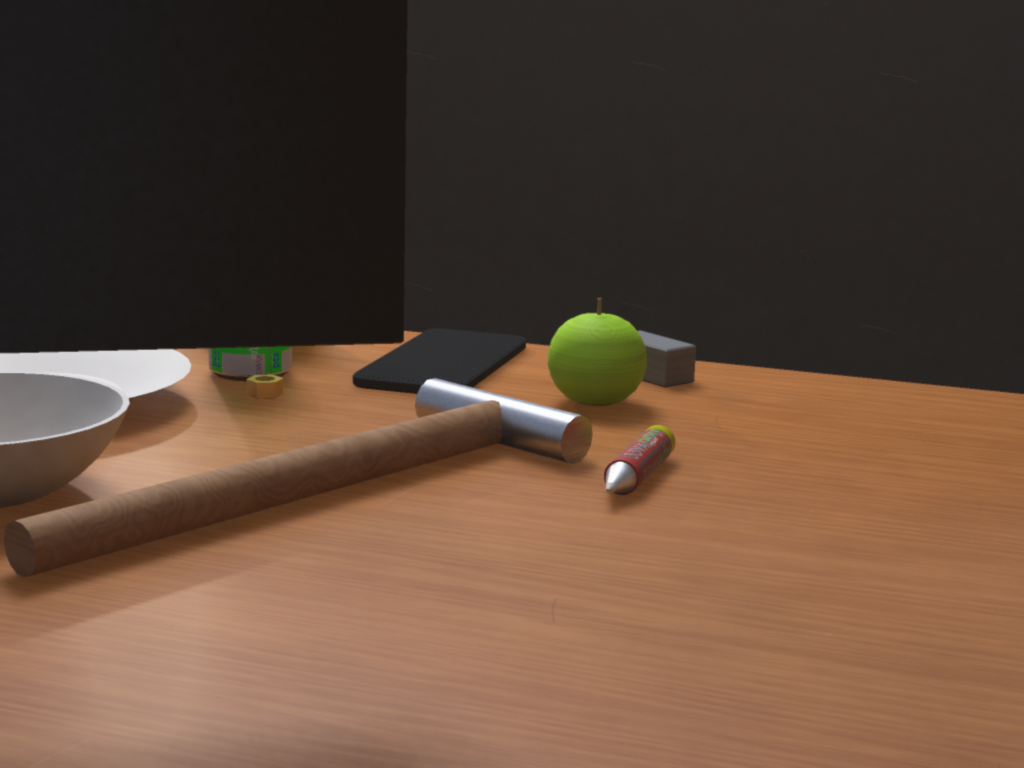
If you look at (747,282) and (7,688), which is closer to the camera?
(7,688)

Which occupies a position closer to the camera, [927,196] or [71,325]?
[71,325]

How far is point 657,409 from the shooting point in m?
1.021

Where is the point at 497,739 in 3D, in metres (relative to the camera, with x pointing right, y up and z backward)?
(-0.005, -0.124, -0.582)

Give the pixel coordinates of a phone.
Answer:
[440,360]

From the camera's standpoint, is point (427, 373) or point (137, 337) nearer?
point (137, 337)

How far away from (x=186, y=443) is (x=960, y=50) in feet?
2.398

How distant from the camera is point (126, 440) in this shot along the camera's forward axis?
0.926 m

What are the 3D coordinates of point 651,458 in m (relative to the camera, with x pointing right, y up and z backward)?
(0.073, -0.039, -0.872)

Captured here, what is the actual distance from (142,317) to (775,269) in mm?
870

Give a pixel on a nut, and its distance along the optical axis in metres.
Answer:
(264, 386), 1.018 metres

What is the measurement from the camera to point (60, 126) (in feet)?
1.966

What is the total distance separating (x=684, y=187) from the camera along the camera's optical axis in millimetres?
1422

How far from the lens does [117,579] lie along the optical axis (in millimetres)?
721

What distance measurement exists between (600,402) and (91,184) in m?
0.460

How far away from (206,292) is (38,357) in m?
0.477

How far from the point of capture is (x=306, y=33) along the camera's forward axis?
61.1 cm

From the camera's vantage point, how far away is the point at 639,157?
1.429 m

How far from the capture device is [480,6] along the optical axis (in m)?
1.445
